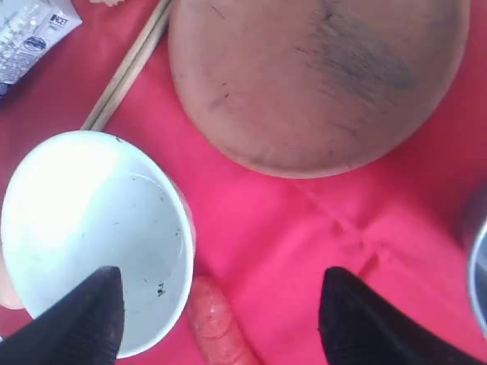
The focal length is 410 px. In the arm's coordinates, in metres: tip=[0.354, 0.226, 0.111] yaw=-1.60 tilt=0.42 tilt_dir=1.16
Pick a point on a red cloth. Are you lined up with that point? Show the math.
Red cloth: pixel (383, 221)
Spot straight below the gripper: (303, 202)
Error right in the image ≈ 0.042 m
Error up in the image ≈ -0.005 m
Image right, in the arm's axes = (cos(yaw), sin(yaw)) = (cos(-1.60), sin(-1.60)) = (-0.029, -1.000)
Image up, in the arm's axes = (-sin(yaw), cos(yaw)) = (1.000, -0.029)
Move = error right * image right + error up * image up = 0.042 * (-0.029, -1.000) + (-0.005) * (1.000, -0.029) = (-0.006, -0.042) m
Target = tip + move = (0.354, 0.226) + (-0.006, -0.042) = (0.348, 0.184) m
Length of the move = sqrt((-0.006)^2 + (-0.042)^2) = 0.042 m
Lined up (within 0.02 m)? 0.042 >= 0.02, so no
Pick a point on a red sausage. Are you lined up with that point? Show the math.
Red sausage: pixel (233, 364)
Spot straight below the gripper: (303, 202)
Error right in the image ≈ -0.028 m
Error up in the image ≈ -0.092 m
Image right, in the arm's axes = (cos(yaw), sin(yaw)) = (cos(-1.60), sin(-1.60)) = (-0.029, -1.000)
Image up, in the arm's axes = (-sin(yaw), cos(yaw)) = (1.000, -0.029)
Move = error right * image right + error up * image up = -0.028 * (-0.029, -1.000) + (-0.092) * (1.000, -0.029) = (-0.091, 0.031) m
Target = tip + move = (0.354, 0.226) + (-0.091, 0.031) = (0.263, 0.257) m
Length of the move = sqrt((-0.091)^2 + 0.031^2) = 0.096 m
Lined up (within 0.02 m)? 0.096 >= 0.02, so no
